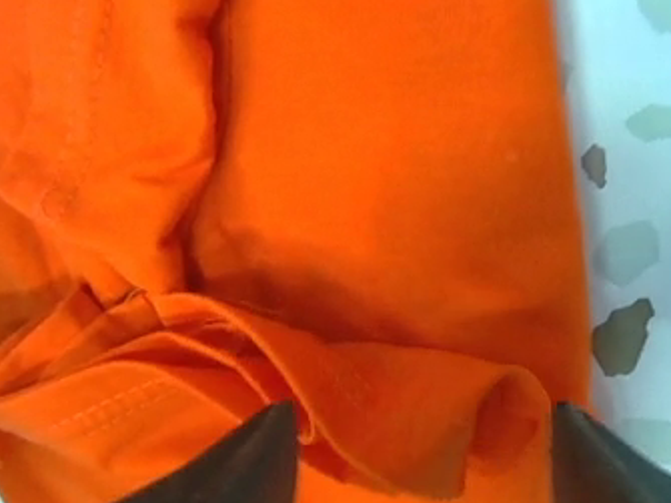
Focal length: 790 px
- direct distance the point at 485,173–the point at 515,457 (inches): 2.5
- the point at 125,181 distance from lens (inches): 7.4
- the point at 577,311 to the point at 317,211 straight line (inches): 2.4
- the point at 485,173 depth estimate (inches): 6.2
